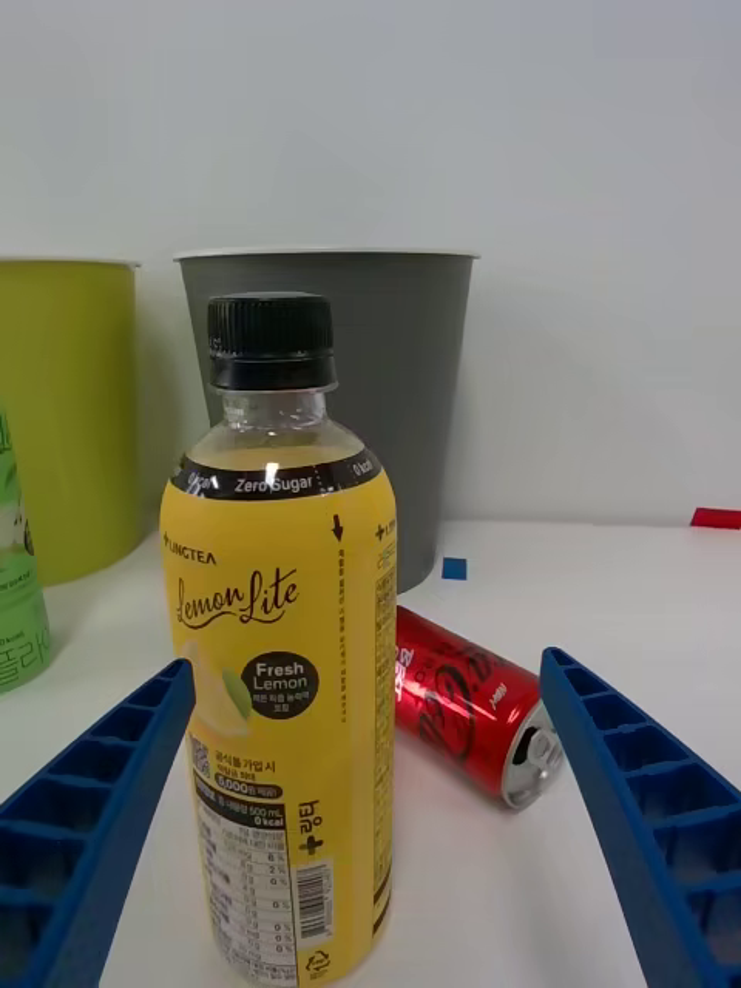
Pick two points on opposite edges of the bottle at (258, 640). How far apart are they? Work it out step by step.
Physical span ≈ 5.8 cm
Edge pixels: (175, 640), (394, 640)
Span in pixels = 394 - 175 = 219 px
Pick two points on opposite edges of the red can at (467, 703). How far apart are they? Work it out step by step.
Physical span ≈ 4.8 cm
Edge pixels: (440, 751), (496, 655)
Span in pixels = √((496 - 440)² + (751 - 655)²) = 111 px
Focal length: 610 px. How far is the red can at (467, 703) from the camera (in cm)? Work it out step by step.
Distance = focal length · physical span / span in pixels = 610 · 4.8 / 111 = 26.4 cm
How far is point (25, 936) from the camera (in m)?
0.080
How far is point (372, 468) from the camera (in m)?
0.151
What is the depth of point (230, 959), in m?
0.187
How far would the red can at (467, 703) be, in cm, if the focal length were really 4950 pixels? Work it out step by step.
Distance = focal length · physical span / span in pixels = 4950 · 4.8 / 111 = 214.1 cm
